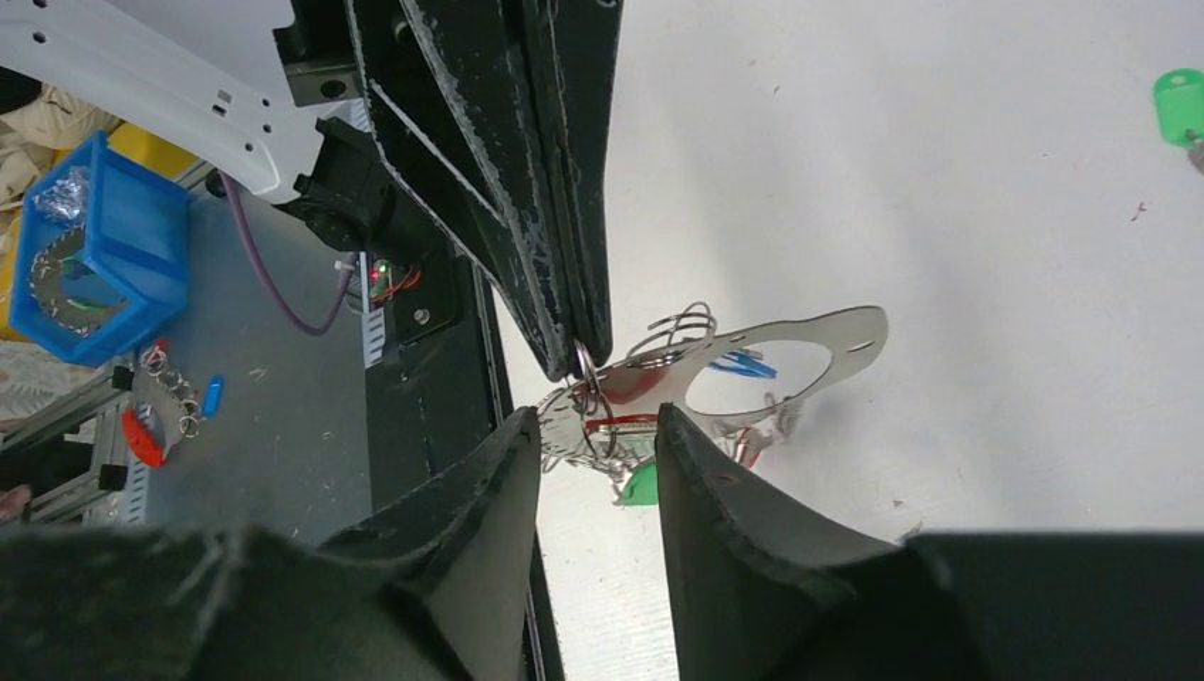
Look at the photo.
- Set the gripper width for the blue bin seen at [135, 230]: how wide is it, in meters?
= 0.20
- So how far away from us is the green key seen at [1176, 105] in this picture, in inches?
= 13
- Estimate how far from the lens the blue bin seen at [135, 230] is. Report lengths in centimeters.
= 72
